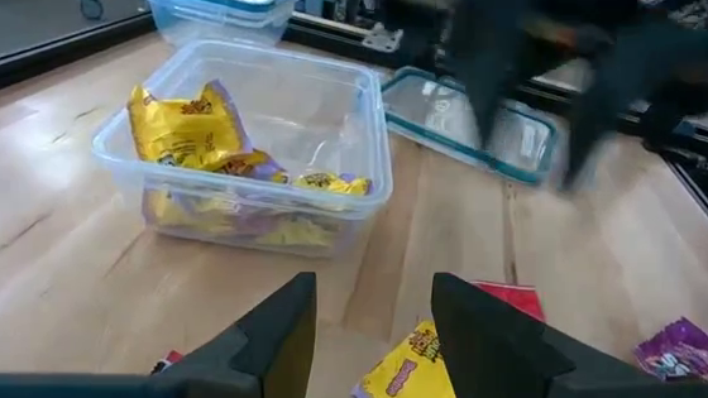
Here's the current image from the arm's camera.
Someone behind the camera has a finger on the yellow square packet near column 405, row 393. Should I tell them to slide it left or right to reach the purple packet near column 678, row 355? right
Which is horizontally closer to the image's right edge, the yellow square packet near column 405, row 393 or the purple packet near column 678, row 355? the purple packet
